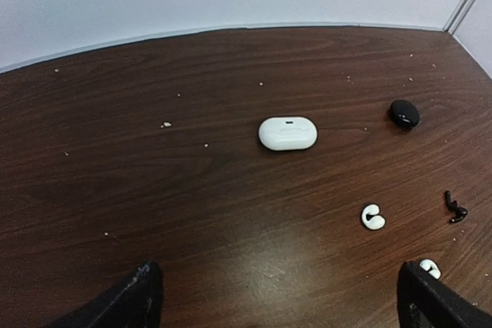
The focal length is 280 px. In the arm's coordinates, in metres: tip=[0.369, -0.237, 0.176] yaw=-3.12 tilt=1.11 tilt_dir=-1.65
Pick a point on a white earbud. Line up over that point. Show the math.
White earbud: at (374, 222)
Where the gripper would land: (243, 307)
Gap right in the image ≈ 0.132 m
Gap up in the image ≈ 0.088 m
Image right, in the arm's axes = (cos(yaw), sin(yaw)) = (cos(-3.12), sin(-3.12)) = (-1.000, -0.022)
Image up, in the arm's axes = (-sin(yaw), cos(yaw)) = (0.022, -1.000)
Move = gap right · image right + gap up · image up = 0.132 · (-1.000, -0.022) + 0.088 · (0.022, -1.000) = (-0.130, -0.091) m
Goal = tip + move = (0.369, -0.237) + (-0.130, -0.091) = (0.239, -0.328) m
Distance to move = √((-0.130)² + (-0.091)²) = 0.159 m
Already lined up (within 0.02 m)? 0.159 ≥ 0.02, so no
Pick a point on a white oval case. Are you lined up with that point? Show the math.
White oval case: at (280, 133)
Where the gripper would land: (243, 307)
Gap right in the image ≈ 0.026 m
Gap up in the image ≈ 0.178 m
Image right, in the arm's axes = (cos(yaw), sin(yaw)) = (cos(-3.12), sin(-3.12)) = (-1.000, -0.022)
Image up, in the arm's axes = (-sin(yaw), cos(yaw)) = (0.022, -1.000)
Move = gap right · image right + gap up · image up = 0.026 · (-1.000, -0.022) + 0.178 · (0.022, -1.000) = (-0.022, -0.179) m
Goal = tip + move = (0.369, -0.237) + (-0.022, -0.179) = (0.347, -0.416) m
Distance to move = √((-0.022)² + (-0.179)²) = 0.180 m
Lined up (within 0.02 m)? 0.180 ≥ 0.02, so no
